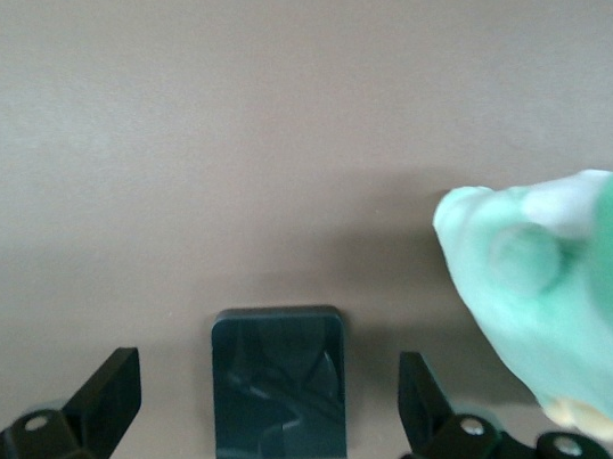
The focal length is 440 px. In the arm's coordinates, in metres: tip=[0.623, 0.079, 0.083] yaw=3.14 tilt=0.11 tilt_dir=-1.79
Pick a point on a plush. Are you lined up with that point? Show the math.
Plush: pixel (556, 262)
Going straight down, the gripper lands at: (278, 306)
Gap right in the picture ≈ 0.097 m
Gap up in the picture ≈ 0.038 m
Picture right, in the arm's axes = (cos(yaw), sin(yaw)) = (cos(3.14), sin(3.14)) = (-1.000, 0.002)
Picture up, in the arm's axes = (-sin(yaw), cos(yaw)) = (-0.002, -1.000)
Move = gap right × picture right + gap up × picture up = 0.097 × (-1.000, 0.002) + 0.038 × (-0.002, -1.000) = (-0.097, -0.038) m
New position = tip + move = (0.623, 0.079) + (-0.097, -0.038) = (0.526, 0.041) m
Length of the move = √((-0.097)² + (-0.038)²) = 0.104 m
Lined up (within 0.02 m)? 0.104 ≥ 0.02, so no
